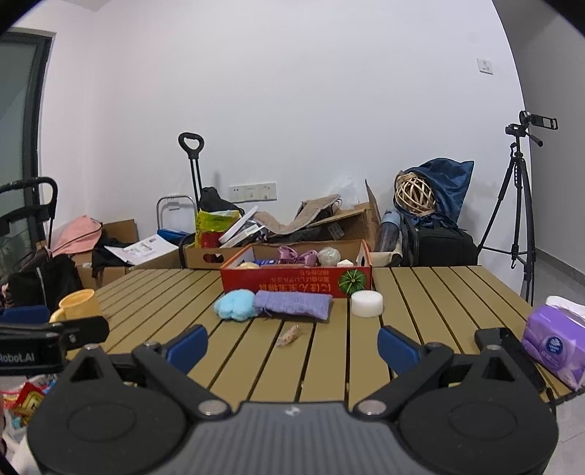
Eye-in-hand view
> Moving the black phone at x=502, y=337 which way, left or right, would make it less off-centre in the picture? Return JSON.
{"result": "left"}
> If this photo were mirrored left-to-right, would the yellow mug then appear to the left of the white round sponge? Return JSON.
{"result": "no"}
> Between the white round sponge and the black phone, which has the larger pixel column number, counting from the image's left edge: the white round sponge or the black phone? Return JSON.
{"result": "the black phone"}
